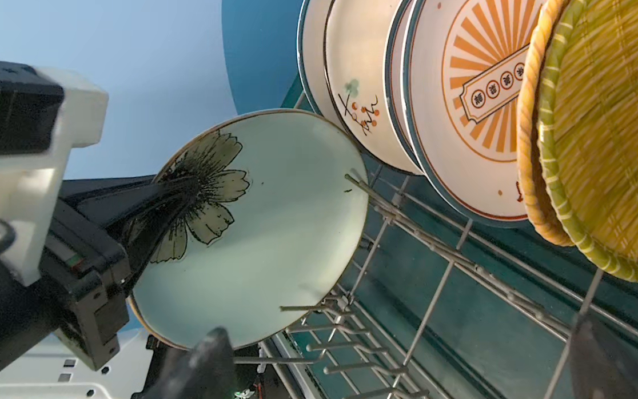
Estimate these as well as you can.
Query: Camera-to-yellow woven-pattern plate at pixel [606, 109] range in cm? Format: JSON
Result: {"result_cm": 19}
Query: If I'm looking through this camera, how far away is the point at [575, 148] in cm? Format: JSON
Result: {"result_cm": 19}
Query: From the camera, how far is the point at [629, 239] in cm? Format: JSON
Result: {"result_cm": 20}
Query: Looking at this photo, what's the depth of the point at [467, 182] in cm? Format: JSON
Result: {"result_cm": 25}
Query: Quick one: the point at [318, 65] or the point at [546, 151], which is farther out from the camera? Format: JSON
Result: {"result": "point at [318, 65]"}
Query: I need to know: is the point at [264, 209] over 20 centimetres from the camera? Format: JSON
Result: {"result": true}
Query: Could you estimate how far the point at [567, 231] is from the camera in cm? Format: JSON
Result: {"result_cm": 19}
